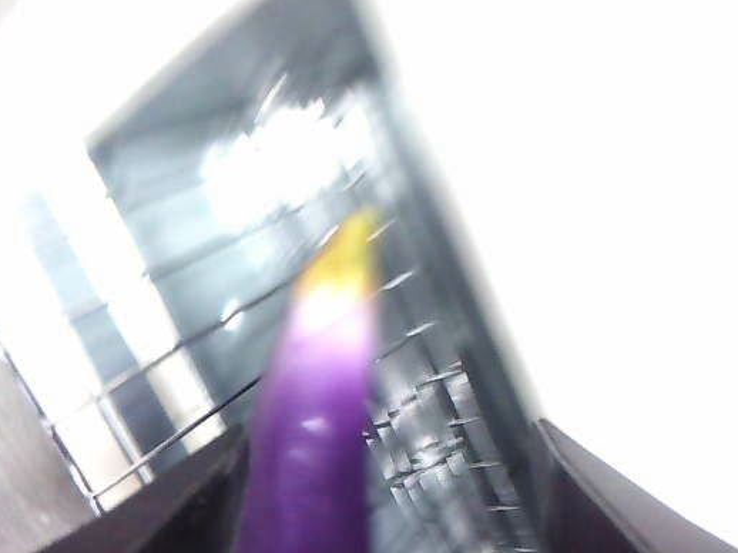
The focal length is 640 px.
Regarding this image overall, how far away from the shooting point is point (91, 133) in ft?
0.678

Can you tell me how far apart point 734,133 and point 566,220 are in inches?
1.83

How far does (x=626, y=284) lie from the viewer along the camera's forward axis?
0.180 meters

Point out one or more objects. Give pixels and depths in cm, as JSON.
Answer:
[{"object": "eggplant", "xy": [304, 478], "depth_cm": 17.6}]

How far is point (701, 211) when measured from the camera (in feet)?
0.559

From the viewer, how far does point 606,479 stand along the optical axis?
0.307ft

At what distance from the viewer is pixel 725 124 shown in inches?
6.45

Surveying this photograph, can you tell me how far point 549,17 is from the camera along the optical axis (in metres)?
0.163

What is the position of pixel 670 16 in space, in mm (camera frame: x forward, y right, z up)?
(159, 75, 65)

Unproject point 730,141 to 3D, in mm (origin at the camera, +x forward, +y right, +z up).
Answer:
(165, 93, 35)

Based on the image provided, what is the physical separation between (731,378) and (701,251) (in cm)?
3.8

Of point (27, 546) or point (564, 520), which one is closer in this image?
point (564, 520)

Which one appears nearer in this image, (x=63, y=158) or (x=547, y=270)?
(x=547, y=270)

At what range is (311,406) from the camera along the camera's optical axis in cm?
18.2

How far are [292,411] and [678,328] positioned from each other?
11.2cm

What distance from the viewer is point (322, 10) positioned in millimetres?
180

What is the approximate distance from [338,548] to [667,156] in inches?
5.40

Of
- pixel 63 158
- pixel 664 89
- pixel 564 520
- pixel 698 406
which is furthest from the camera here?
pixel 63 158
